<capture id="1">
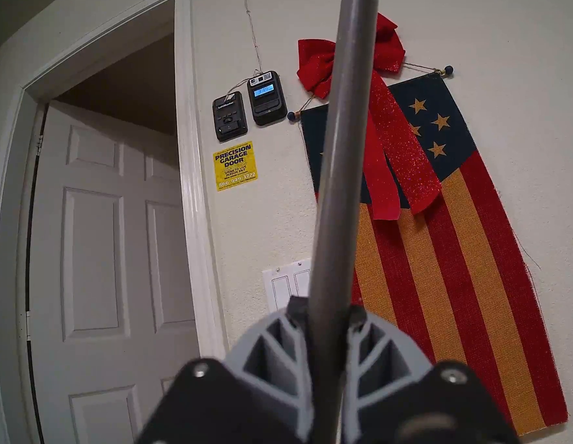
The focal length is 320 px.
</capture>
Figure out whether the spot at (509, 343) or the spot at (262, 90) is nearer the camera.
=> the spot at (509, 343)
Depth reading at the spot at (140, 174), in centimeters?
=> 31.3 centimetres
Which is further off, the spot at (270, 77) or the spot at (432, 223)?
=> the spot at (270, 77)
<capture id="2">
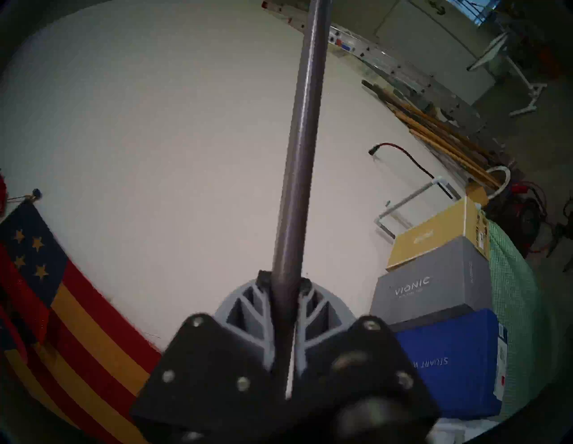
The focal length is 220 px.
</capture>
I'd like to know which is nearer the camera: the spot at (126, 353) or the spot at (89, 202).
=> the spot at (126, 353)
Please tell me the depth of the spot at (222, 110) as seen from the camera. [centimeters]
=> 73.0 centimetres
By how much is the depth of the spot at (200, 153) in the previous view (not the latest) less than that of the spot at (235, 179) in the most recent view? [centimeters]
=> 40.0 centimetres
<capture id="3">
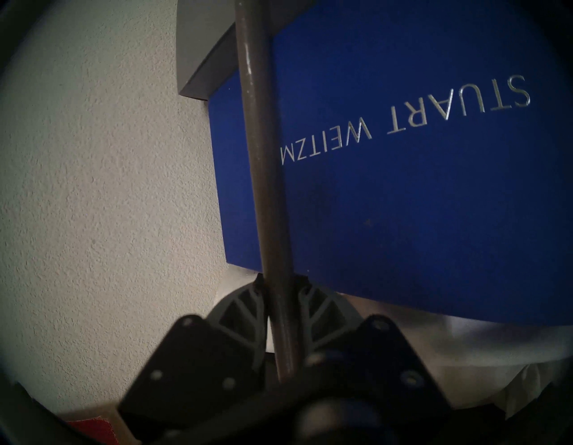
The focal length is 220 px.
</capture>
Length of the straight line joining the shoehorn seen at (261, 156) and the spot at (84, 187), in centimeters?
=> 17.9 centimetres
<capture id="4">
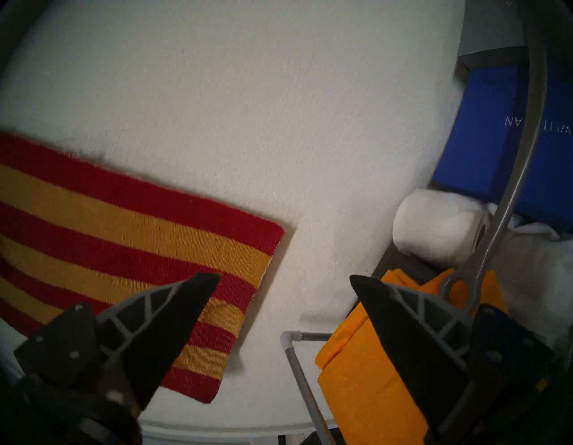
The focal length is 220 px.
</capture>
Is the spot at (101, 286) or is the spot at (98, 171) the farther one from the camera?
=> the spot at (101, 286)
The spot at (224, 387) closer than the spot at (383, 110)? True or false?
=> false
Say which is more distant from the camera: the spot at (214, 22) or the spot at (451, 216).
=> the spot at (451, 216)
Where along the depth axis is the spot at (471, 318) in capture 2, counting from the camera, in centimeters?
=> 31.5 centimetres
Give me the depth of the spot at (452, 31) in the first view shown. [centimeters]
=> 18.9 centimetres
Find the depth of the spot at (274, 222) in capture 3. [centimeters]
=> 11.2 centimetres
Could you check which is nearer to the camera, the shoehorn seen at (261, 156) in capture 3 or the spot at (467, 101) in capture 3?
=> the spot at (467, 101) in capture 3
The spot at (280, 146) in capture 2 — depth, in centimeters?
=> 76.8 centimetres
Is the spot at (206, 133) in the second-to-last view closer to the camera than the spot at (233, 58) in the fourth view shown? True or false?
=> false
